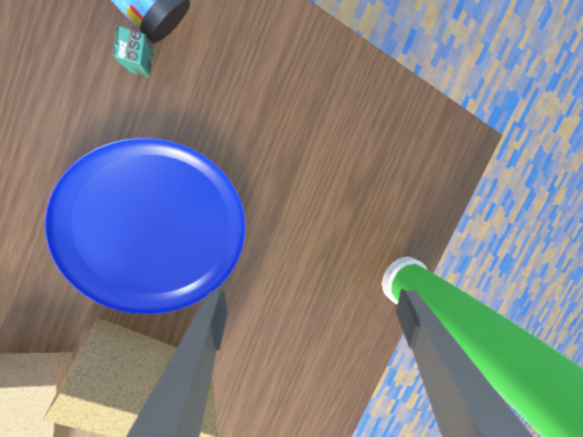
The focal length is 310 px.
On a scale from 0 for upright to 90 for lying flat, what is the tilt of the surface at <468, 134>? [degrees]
90
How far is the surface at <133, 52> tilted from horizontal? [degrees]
0
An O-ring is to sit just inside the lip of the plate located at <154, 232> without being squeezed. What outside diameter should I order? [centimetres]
24.0
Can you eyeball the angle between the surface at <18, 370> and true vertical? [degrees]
0
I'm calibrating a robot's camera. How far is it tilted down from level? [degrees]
67
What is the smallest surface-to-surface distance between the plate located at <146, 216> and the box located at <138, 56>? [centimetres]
7.3
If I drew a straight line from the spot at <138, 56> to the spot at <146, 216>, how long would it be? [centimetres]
20.0
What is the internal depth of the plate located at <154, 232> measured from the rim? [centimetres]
2.1
